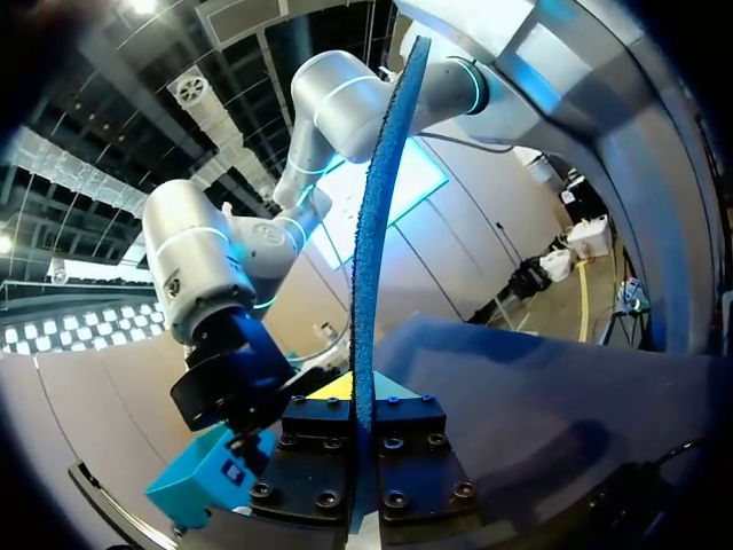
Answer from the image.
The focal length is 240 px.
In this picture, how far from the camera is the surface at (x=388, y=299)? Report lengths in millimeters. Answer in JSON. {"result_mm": 2135}
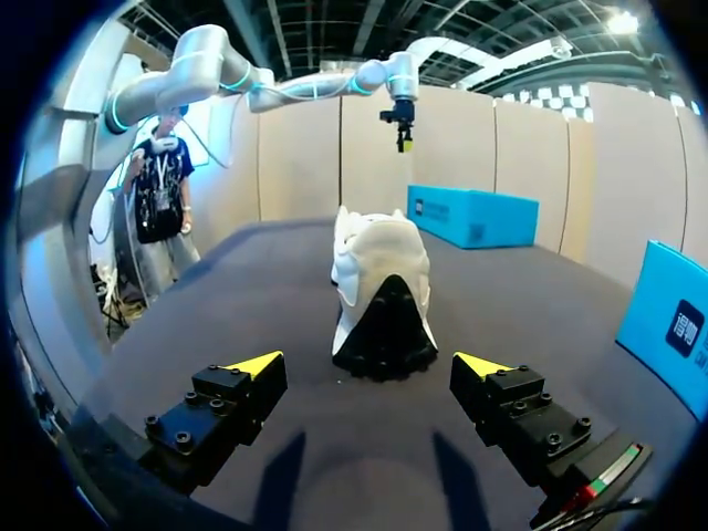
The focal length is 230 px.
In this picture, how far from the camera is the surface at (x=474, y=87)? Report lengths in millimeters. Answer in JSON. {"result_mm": 3985}
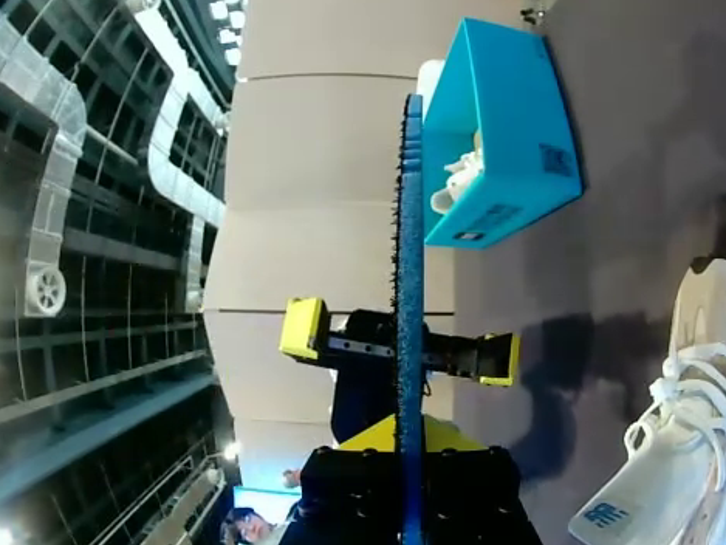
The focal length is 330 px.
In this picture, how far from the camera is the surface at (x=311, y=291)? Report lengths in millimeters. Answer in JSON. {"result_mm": 1665}
